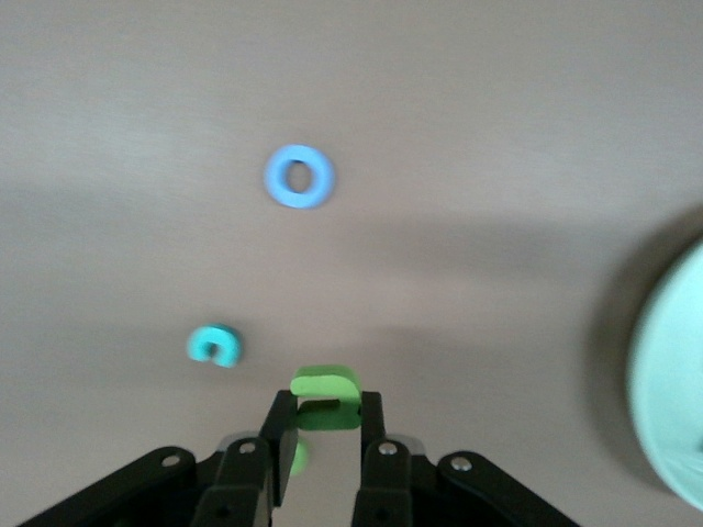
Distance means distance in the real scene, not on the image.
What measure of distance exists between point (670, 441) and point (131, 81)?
358 mm

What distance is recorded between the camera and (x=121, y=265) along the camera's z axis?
0.23 meters

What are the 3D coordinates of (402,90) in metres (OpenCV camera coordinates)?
(0.025, -0.092, 0.220)

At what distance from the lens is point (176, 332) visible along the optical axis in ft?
0.78

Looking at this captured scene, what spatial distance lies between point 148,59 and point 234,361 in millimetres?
163

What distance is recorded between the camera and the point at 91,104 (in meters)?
0.21

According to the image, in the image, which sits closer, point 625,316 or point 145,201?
point 145,201

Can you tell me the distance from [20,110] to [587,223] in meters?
0.30

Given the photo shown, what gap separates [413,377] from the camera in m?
0.25

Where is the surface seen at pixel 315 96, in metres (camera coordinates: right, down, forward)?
(-0.020, -0.089, 0.219)

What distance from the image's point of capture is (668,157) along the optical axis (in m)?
0.23

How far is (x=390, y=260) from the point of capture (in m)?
0.23

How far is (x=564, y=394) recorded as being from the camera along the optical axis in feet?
0.83

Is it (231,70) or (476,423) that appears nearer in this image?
(231,70)

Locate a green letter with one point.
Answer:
(325, 396)

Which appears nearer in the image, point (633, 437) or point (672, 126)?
point (672, 126)

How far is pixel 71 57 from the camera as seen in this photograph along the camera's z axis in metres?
0.21

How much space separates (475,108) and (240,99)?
0.12 metres
